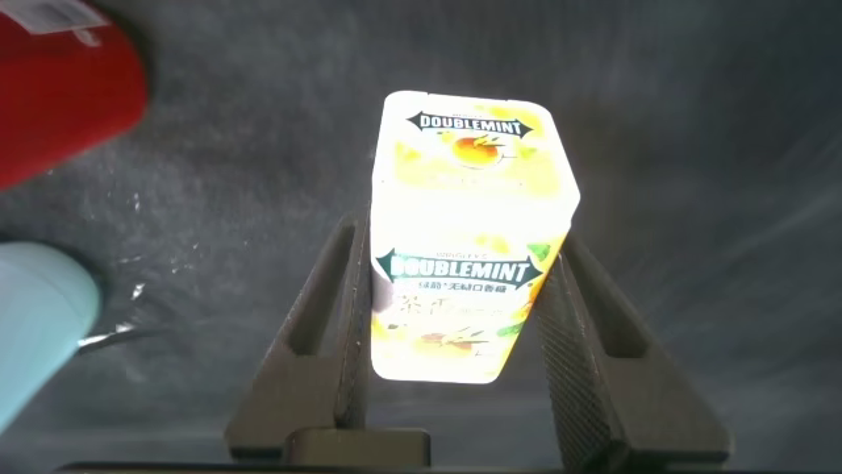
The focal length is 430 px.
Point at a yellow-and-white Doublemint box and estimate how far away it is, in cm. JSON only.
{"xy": [475, 195], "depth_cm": 8.4}
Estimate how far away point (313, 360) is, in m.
0.08
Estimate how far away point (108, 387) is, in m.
0.31
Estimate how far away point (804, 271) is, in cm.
20.3
